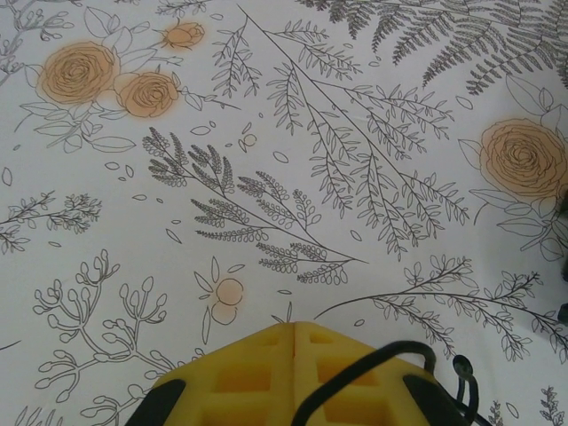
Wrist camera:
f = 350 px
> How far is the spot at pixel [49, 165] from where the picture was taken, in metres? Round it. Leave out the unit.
0.15
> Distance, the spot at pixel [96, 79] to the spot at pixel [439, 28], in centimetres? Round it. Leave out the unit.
18
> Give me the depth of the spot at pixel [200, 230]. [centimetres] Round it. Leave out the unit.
14
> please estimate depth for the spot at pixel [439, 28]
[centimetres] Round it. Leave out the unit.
18
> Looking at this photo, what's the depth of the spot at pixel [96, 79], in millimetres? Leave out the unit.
171
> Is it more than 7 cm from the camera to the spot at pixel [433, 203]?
yes
